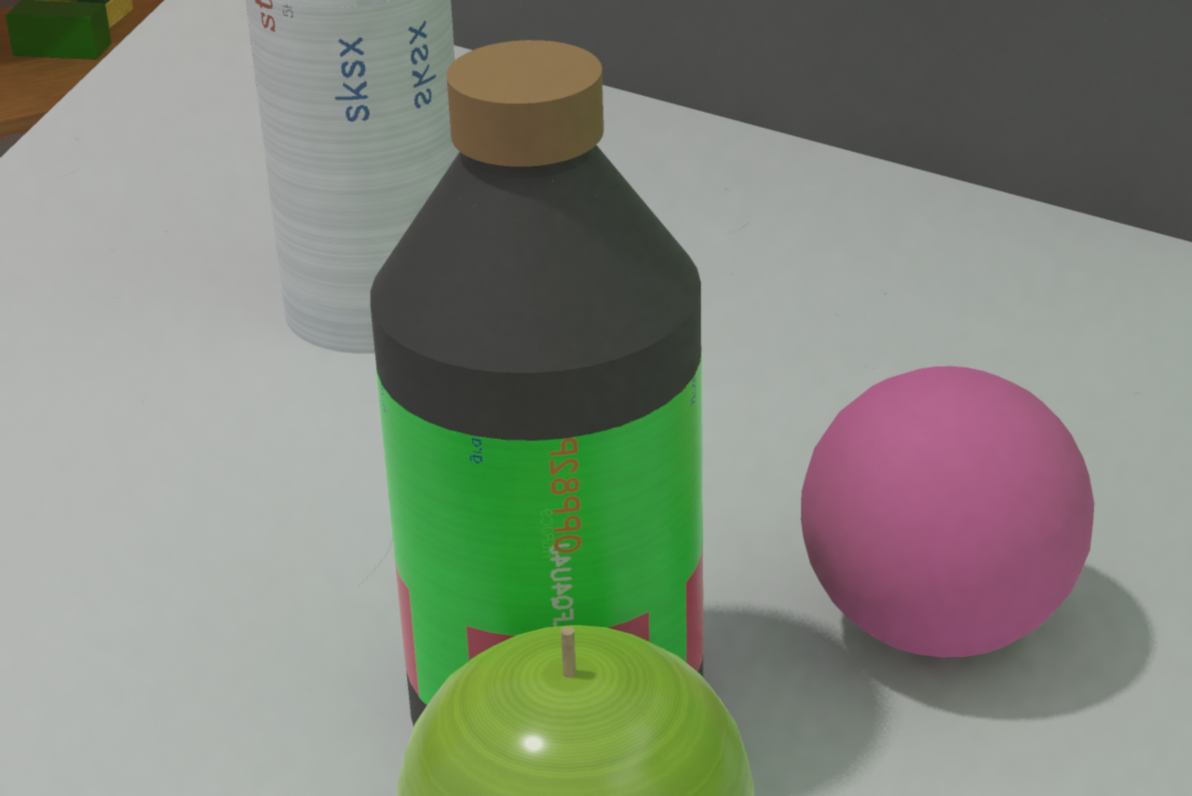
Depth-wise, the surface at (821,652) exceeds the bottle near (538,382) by 10 centimetres.
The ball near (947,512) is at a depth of 47 centimetres.
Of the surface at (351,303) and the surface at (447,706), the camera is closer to the surface at (447,706).
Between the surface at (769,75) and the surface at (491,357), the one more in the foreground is the surface at (491,357).
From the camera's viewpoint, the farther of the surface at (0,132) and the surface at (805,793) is the surface at (0,132).
